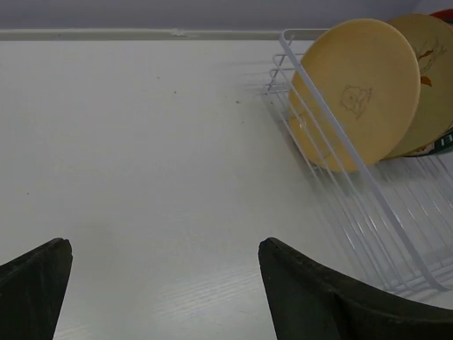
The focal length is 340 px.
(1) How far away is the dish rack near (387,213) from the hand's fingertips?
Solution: About 14.4 in.
